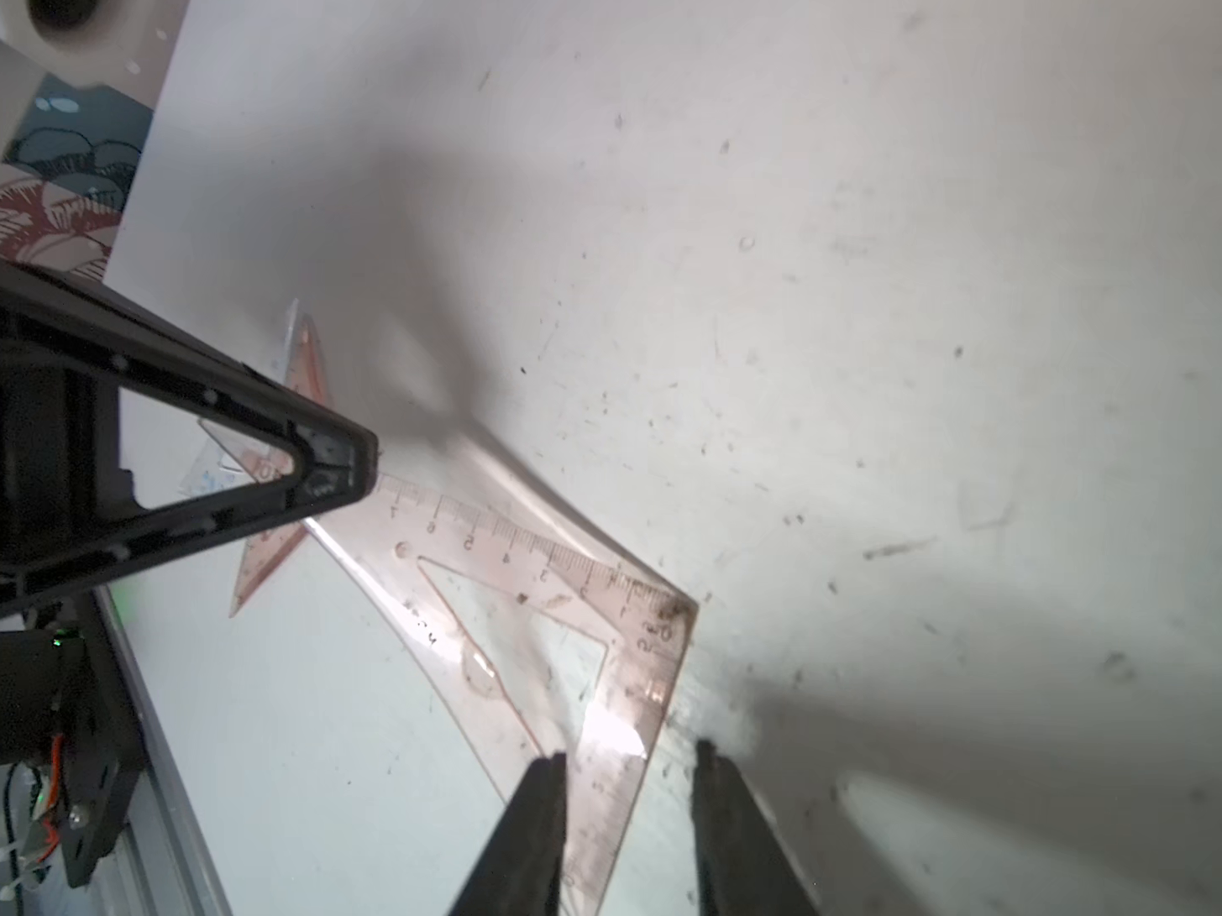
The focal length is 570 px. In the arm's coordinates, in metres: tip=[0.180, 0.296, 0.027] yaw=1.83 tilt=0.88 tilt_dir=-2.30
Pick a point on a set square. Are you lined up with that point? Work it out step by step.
Set square: at (512, 575)
Going straight down, the gripper lands at: (682, 759)
Offset right in the image ≈ -0.045 m
Offset up in the image ≈ 0.035 m
Image right, in the arm's axes = (cos(yaw), sin(yaw)) = (cos(1.83), sin(1.83)) = (-0.256, 0.967)
Image up, in the arm's axes = (-sin(yaw), cos(yaw)) = (-0.967, -0.256)
Move = offset right × image right + offset up × image up = -0.045 × (-0.256, 0.967) + 0.035 × (-0.967, -0.256) = (-0.022, -0.052) m
Goal = tip + move = (0.180, 0.296) + (-0.022, -0.052) = (0.158, 0.244) m
Distance to move = √((-0.022)² + (-0.052)²) = 0.056 m
Lined up (within 0.02 m)? 0.056 ≥ 0.02, so no
